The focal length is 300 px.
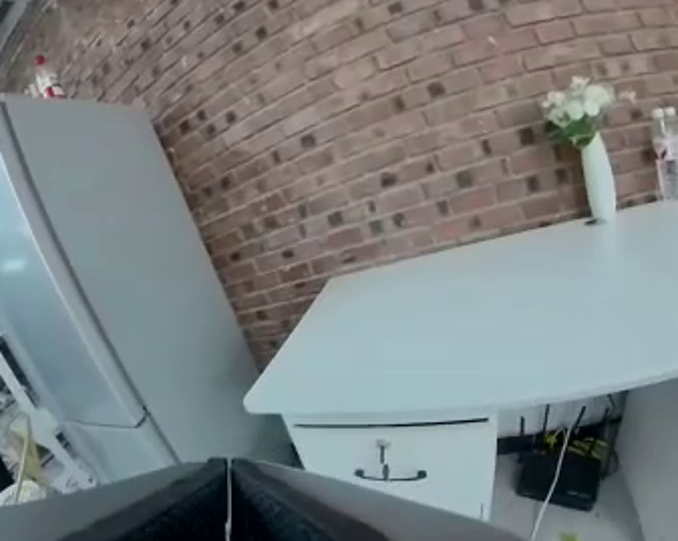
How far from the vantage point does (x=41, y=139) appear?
0.43 metres

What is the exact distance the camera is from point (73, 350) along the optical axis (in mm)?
450

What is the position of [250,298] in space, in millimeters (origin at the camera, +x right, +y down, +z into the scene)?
(-308, 98, 1049)

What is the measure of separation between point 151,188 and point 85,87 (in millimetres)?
699

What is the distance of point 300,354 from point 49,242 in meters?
0.55

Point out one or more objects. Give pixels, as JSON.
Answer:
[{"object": "bottle", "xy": [670, 153]}, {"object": "desk", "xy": [548, 306]}, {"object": "vase", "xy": [594, 165]}]

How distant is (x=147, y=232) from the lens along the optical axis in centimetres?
70.1

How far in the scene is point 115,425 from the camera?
19.86 inches

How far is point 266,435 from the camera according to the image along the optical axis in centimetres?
100.9

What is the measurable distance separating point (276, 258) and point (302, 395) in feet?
2.05

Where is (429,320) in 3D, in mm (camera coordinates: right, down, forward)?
(158, 83, 545)

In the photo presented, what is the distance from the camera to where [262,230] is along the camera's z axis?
96.2 centimetres

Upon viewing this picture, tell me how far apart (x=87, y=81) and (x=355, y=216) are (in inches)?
46.27

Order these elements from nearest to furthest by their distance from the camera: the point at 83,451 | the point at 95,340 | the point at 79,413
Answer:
the point at 95,340 → the point at 79,413 → the point at 83,451

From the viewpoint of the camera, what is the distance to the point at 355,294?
2.557ft

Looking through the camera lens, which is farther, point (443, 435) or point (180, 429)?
point (180, 429)

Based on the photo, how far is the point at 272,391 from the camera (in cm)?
44.5
